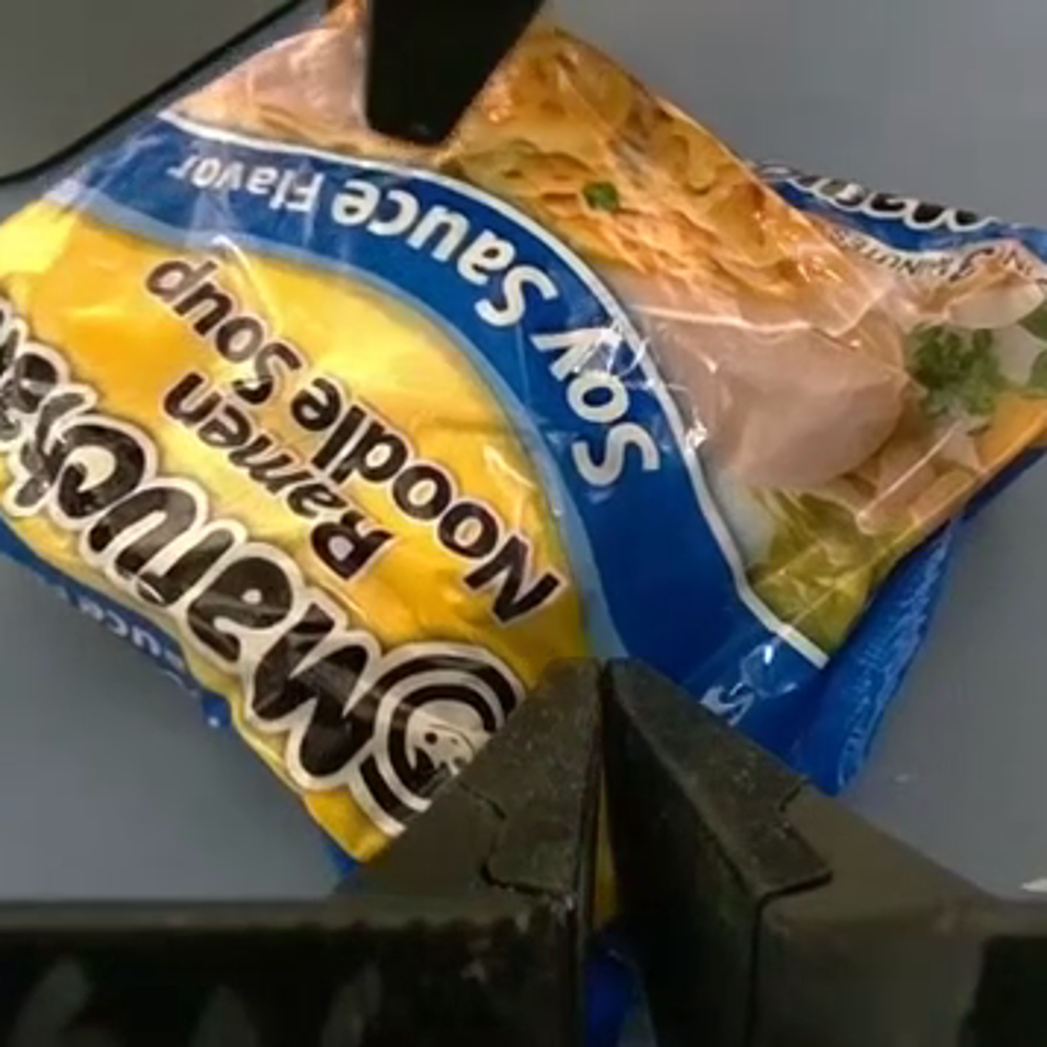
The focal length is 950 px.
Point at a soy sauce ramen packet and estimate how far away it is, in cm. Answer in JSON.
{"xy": [420, 420], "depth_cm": 9.9}
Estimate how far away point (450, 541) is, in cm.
9.5
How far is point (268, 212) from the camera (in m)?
0.11
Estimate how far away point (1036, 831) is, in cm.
9.5
